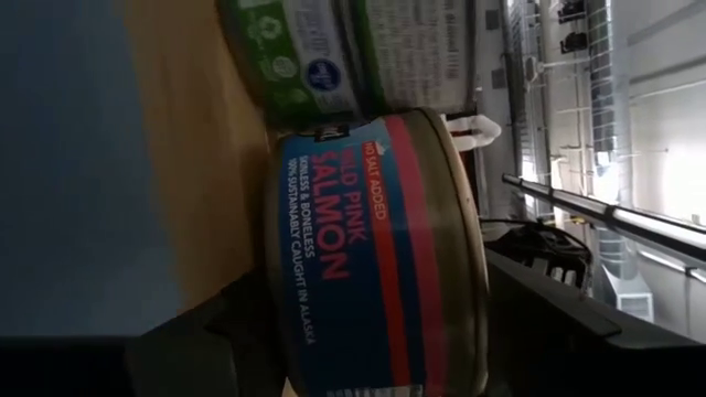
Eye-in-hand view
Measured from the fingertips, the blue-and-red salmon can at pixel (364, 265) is 1.4 in away.
